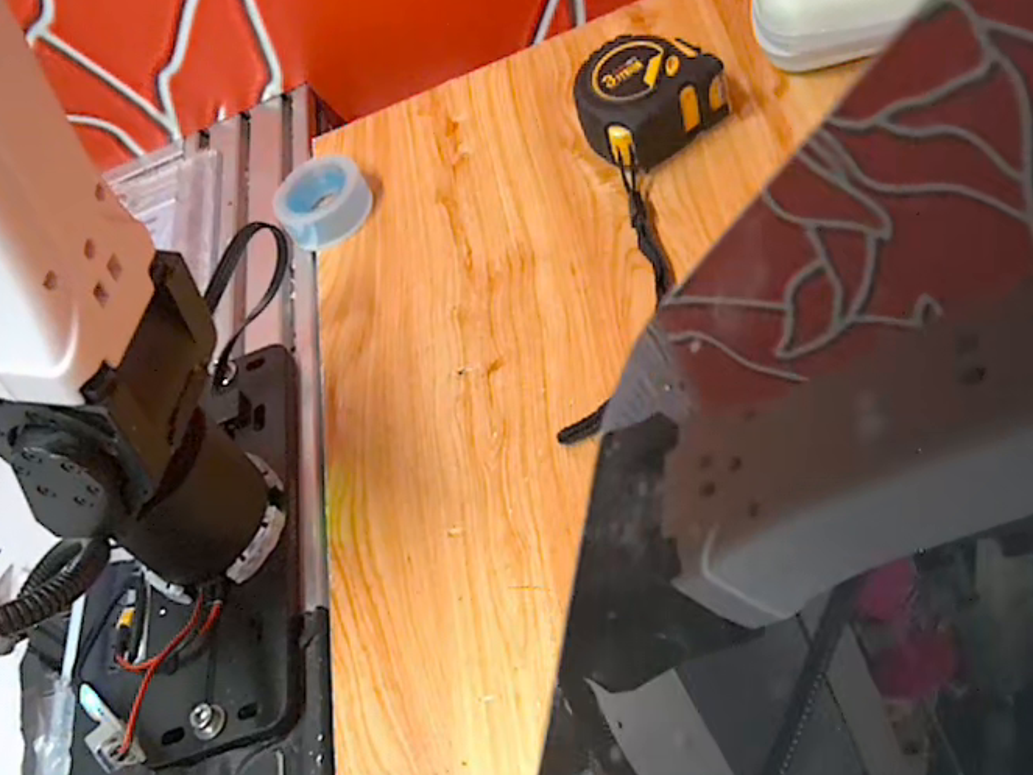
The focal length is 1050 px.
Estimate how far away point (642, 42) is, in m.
0.522
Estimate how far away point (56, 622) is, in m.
0.490
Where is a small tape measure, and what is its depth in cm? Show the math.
Location: (644, 84)
Endpoints: (587, 139), (700, 50)
Size in pixels = sqrt((700 - 587)^2 + (139 - 50)^2) = 144 px
Physical size ≈ 6.7 cm
Depth = focal length * physical size / size in pixels = 1050 * 6.7 / 144 = 48.9 cm
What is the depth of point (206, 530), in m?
0.437
